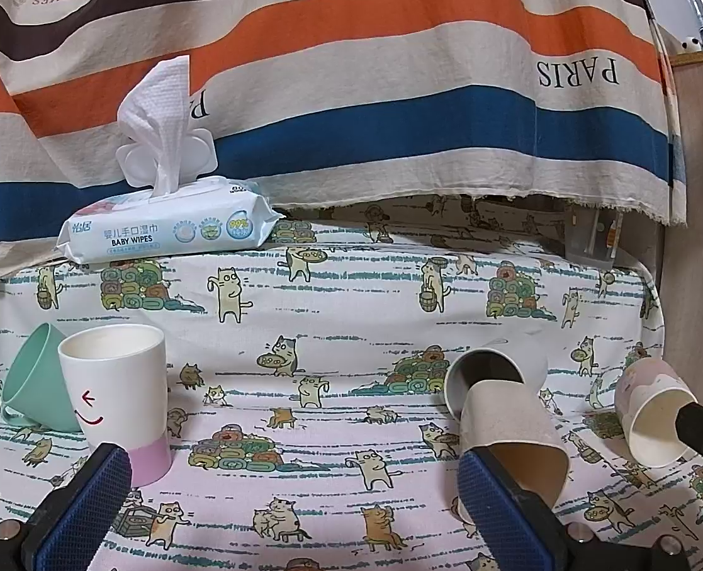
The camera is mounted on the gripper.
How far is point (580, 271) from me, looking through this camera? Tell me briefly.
Seen from the camera, point (580, 271) lies at a depth of 427 mm.
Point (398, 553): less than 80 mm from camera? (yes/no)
no
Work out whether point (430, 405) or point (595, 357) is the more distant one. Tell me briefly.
Of point (430, 405) and point (595, 357), the one with the larger depth is point (595, 357).
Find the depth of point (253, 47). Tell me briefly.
Point (253, 47) is at a depth of 358 mm.
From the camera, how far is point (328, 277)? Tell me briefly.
The z-distance from the camera to point (328, 277) is 362 mm.
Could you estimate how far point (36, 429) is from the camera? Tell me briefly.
The z-distance from the camera to point (36, 429) is 260 mm.
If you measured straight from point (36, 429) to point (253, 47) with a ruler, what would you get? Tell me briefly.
A string stretched from point (36, 429) to point (253, 47) would measure 457 mm.
